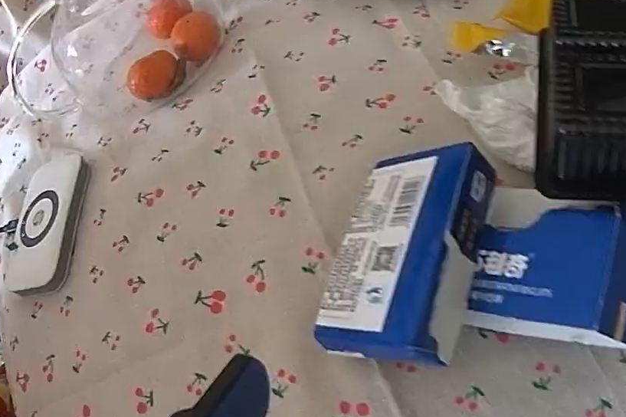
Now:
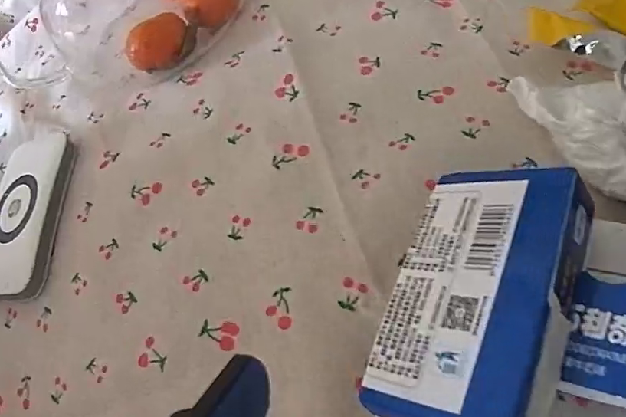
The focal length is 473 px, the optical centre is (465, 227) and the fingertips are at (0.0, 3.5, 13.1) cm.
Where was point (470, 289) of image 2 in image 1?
[392, 240]
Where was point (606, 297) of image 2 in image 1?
[504, 243]
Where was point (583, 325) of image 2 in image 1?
[485, 265]
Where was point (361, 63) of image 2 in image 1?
[320, 81]
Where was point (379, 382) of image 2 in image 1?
[328, 319]
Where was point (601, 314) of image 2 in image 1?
[499, 255]
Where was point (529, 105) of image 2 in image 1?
[451, 101]
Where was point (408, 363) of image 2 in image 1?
[348, 301]
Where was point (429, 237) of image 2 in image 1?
[366, 208]
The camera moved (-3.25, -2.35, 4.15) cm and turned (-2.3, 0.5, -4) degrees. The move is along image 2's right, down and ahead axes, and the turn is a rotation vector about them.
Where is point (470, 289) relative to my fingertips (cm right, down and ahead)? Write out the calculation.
Match in image 1: (392, 240)
Lens distortion: small
Corrected for the turn = (392, 240) rotated by (2.3, -0.5, 4) degrees = (388, 216)
Shift in x = 388 − 470 = -82 px
Pixels from centre = 388 − 465 = -77 px
Depth = (focal length × move right − pixels from centre × move ahead) / shift = (473 × (-3.25) − (-77) × 4.15) / (-82) = (-1537.25 − (-319.55)) / (-82) = -1217.7 / (-82) = 14.9 cm
Right of the camera = (x − centre x) × depth / focal length = (470 − 465) × 14.9 / 473 = 0.2 cm
Down from the camera = (y − centre y) × depth / focal length = (289 − 227) × 14.9 / 473 = 2.0 cm
Offset = (right, down, depth) − fingertips = (0.2, 2.0, 14.9) − (0.0, 3.5, 13.1) = (0.2, -1.5, 1.8) cm
Between the fingers? no
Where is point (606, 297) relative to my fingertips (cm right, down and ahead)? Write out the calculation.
Match in image 1: (504, 243)
Lens distortion: small
Corrected for the turn = (504, 243) rotated by (2.3, -0.5, 4) degrees = (499, 227)
Shift in x = 499 − 606 = -107 px
Pixels from centre = 499 − 465 = 34 px
Depth = (focal length × move right − pixels from centre × move ahead) / shift = (473 × (-3.25) − 34 × 4.15) / (-107) = (-1537.25 − 141.1) / (-107) = -1678.35 / (-107) = 15.7 cm
Right of the camera ≈ 4.9 cm
Down from the camera ≈ 2.4 cm
Offset = (right, down, depth) − fingertips = (4.9, 2.4, 15.7) − (0.0, 3.5, 13.1) = (4.9, -1.1, 2.6) cm
Between the fingers? no
